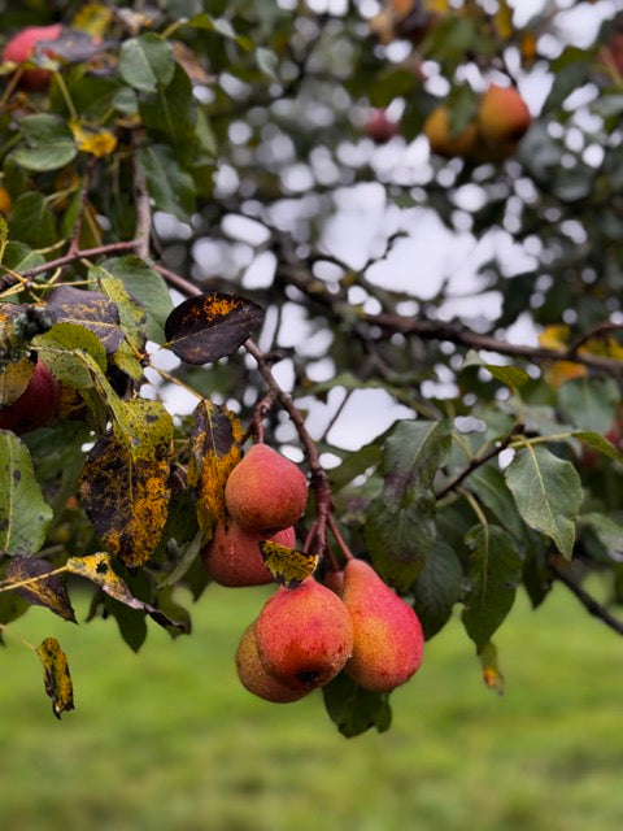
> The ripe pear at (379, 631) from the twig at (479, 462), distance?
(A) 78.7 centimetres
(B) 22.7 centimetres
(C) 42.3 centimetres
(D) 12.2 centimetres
B
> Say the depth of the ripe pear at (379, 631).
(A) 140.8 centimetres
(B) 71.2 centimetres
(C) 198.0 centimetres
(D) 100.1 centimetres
D
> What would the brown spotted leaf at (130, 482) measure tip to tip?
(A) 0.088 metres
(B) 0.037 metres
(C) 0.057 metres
A
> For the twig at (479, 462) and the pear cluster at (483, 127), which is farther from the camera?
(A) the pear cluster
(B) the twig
A
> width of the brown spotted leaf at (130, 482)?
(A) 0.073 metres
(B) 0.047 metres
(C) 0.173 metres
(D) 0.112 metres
B
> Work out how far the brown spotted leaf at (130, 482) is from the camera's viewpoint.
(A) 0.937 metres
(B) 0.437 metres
A
